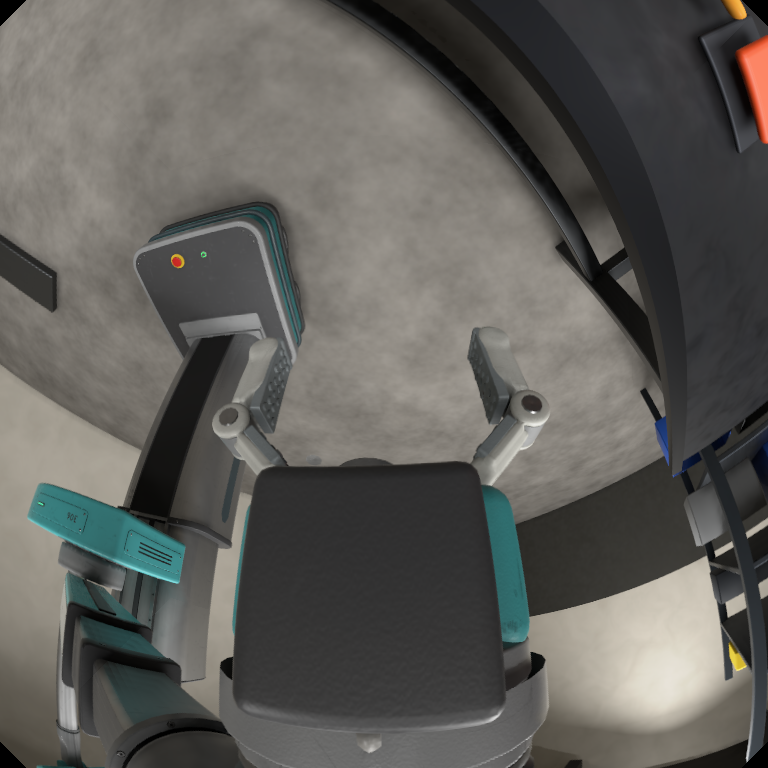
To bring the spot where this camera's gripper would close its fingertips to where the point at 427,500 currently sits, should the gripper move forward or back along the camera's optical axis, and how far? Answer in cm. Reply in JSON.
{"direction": "back", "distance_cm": 8.2}

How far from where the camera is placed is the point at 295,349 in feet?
3.456

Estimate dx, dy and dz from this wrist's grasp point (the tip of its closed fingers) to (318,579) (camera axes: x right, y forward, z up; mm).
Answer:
(-5, -89, -37)

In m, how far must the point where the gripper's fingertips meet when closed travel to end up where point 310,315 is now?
1.214

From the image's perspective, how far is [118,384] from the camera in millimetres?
1547

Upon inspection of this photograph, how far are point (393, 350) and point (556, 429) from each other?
1.387 meters

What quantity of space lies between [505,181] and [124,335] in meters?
1.868

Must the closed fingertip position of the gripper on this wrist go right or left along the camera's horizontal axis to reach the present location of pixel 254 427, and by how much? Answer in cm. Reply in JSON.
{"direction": "left", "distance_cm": 3.6}

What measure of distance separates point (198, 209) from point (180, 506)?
96.7 cm

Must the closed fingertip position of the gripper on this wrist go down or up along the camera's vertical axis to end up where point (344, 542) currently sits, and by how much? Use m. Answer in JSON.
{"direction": "down", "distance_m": 0.033}

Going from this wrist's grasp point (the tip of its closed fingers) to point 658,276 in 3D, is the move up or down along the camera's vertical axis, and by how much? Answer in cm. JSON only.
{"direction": "up", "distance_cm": 6.6}

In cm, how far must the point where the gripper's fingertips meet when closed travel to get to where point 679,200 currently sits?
25.3

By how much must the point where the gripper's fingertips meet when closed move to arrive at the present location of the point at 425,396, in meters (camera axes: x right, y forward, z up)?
(0.223, 1.555, -0.081)

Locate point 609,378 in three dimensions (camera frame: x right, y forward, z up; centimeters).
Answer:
(137.8, 159.4, 3.4)

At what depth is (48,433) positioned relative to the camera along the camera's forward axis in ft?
5.091

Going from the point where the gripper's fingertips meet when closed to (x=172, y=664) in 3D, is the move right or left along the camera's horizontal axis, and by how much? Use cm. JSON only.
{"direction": "left", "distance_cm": 15.3}

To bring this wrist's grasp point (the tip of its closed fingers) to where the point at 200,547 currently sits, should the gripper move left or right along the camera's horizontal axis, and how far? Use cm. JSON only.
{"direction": "left", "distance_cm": 41.1}

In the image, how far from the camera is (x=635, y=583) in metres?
2.233

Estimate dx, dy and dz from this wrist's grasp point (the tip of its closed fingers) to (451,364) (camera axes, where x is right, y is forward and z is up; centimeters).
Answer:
(32.7, 137.7, 7.9)

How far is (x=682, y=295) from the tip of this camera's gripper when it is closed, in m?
0.299
